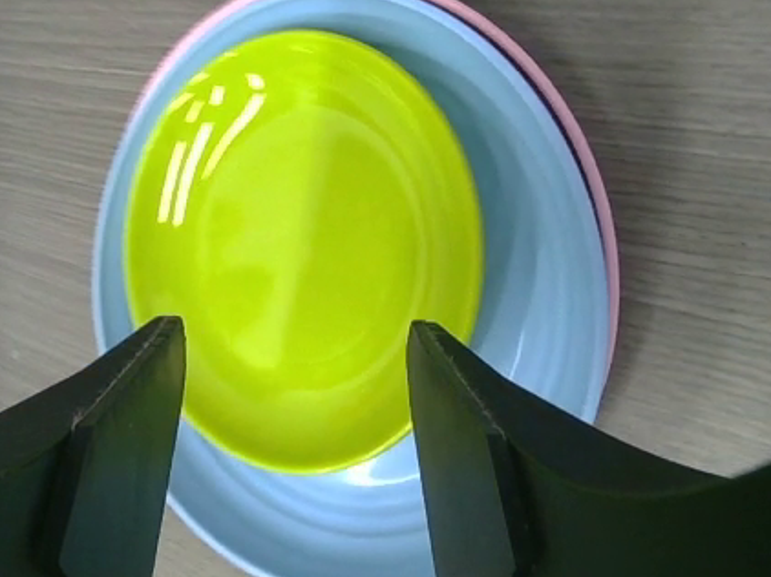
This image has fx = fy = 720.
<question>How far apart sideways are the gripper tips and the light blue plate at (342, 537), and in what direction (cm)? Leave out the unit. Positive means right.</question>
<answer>1.5</answer>
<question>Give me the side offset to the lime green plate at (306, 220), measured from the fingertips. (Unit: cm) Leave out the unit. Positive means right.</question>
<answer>0.2</answer>
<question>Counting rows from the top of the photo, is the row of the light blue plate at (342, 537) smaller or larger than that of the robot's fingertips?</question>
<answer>larger</answer>
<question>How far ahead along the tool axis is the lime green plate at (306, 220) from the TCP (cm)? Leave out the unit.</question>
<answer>8.8</answer>
